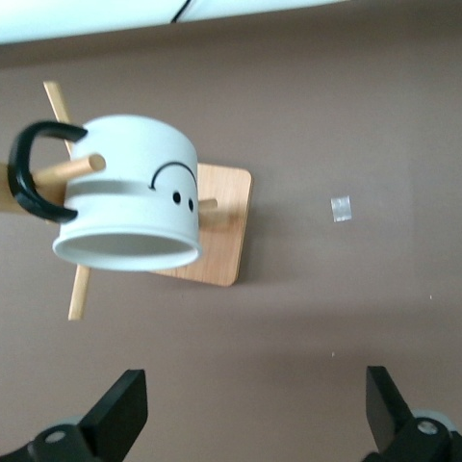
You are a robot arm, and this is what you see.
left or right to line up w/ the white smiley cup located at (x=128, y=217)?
left
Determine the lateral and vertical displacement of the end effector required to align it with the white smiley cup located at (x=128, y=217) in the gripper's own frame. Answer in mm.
left 82 mm; up 68 mm
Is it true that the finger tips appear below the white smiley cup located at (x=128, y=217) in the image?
yes
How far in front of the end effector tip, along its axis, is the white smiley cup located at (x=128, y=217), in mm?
about 64 mm
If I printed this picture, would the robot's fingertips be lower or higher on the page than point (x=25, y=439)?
higher
